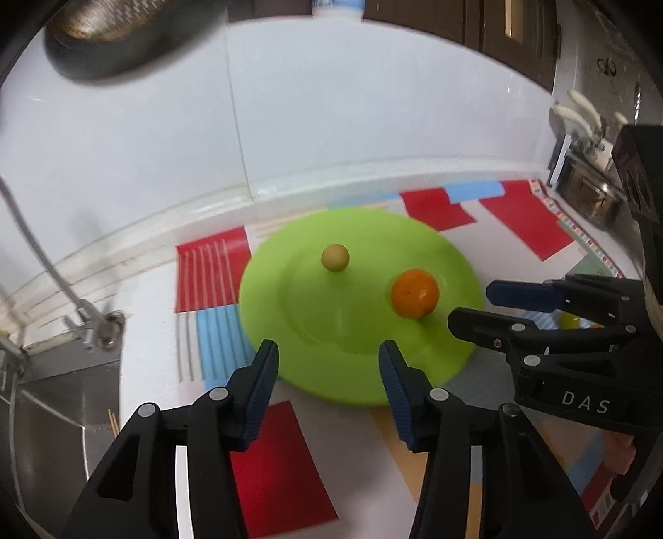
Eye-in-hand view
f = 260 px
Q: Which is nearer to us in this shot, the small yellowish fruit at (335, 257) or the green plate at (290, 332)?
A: the green plate
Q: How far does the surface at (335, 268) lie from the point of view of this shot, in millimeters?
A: 240 mm
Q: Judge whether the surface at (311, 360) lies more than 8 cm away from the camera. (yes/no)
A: yes
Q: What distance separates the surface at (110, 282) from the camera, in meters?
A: 0.244 m
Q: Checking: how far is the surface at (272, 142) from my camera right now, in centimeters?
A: 23.8 cm
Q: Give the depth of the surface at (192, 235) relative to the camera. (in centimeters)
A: 26.1 cm
